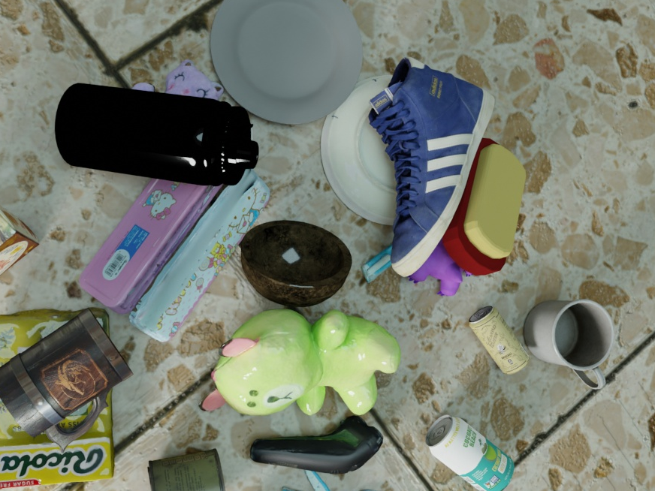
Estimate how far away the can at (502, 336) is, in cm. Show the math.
Edges: (477, 310), (521, 370)
Physical size across the line of sight ≈ 9.1 cm
Size in pixels = √((521 - 477)² + (370 - 310)²) = 74 px
Focal length ≈ 690 px
Depth = focal length × physical size / size in pixels = 690 × 9.1 / 74 = 84.9 cm
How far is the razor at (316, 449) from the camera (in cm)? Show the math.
Edges: (253, 461), (378, 430)
Physical size across the line of sight ≈ 14.8 cm
Size in pixels = √((378 - 253)² + (461 - 430)²) = 129 px
Depth = focal length × physical size / size in pixels = 690 × 14.8 / 129 = 79.2 cm
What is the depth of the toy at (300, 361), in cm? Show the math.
Edges: (217, 363), (400, 363)
Physical size across the line of sight ≈ 20.0 cm
Size in pixels = 400 - 217 = 183 px
Depth = focal length × physical size / size in pixels = 690 × 20.0 / 183 = 75.4 cm
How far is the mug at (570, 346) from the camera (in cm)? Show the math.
Edges: (523, 337), (614, 337)
Physical size across the line of sight ≈ 11.2 cm
Size in pixels = 614 - 523 = 91 px
Depth = focal length × physical size / size in pixels = 690 × 11.2 / 91 = 84.9 cm
